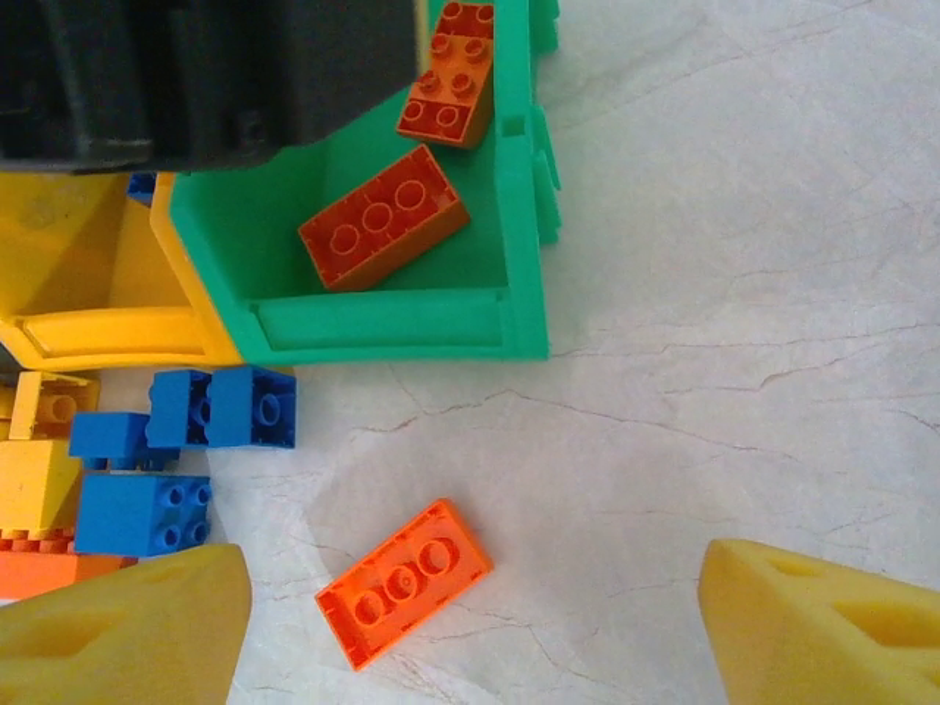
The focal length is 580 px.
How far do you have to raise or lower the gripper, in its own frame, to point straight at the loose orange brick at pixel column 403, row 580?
9.9 cm down
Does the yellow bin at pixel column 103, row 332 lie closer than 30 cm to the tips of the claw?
yes
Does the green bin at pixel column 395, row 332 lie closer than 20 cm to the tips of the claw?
yes
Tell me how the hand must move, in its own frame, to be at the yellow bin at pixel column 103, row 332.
15.4 cm left, then 2.6 cm down, then 15.3 cm forward
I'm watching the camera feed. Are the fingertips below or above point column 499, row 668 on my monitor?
above
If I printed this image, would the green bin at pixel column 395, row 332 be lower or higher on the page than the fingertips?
higher
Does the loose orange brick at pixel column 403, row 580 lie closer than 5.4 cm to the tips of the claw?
no
